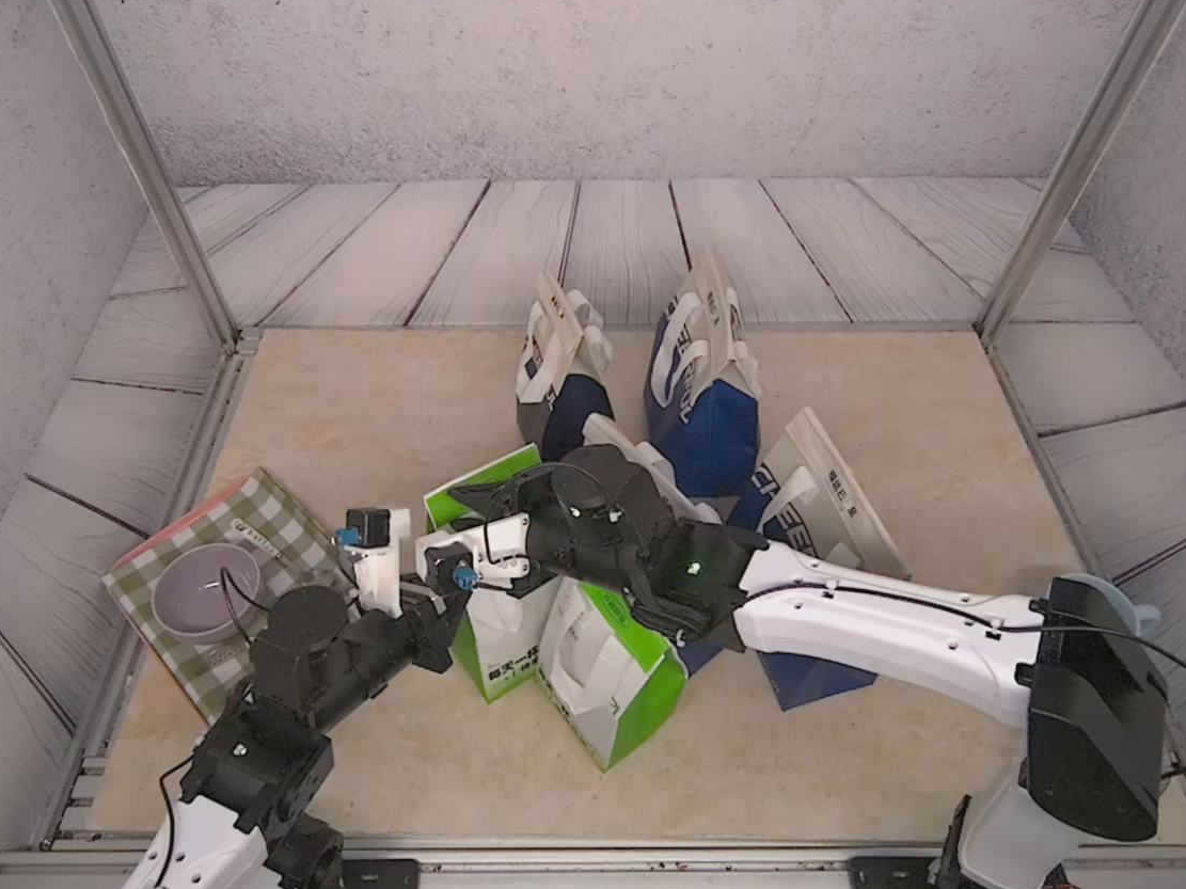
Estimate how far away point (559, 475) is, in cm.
58.6
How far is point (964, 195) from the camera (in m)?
1.10
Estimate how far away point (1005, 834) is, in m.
0.57
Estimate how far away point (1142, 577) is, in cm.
95.5
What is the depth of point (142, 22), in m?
0.91
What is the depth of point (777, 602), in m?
0.53
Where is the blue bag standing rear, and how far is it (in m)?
(704, 418), 0.947 m
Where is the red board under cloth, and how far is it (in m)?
(252, 476), 1.053 m
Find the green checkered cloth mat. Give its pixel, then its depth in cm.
(251, 514), 102.3 cm
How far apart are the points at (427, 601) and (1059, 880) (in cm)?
64.5
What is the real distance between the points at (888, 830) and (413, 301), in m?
0.90
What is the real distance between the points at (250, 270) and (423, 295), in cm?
25.4
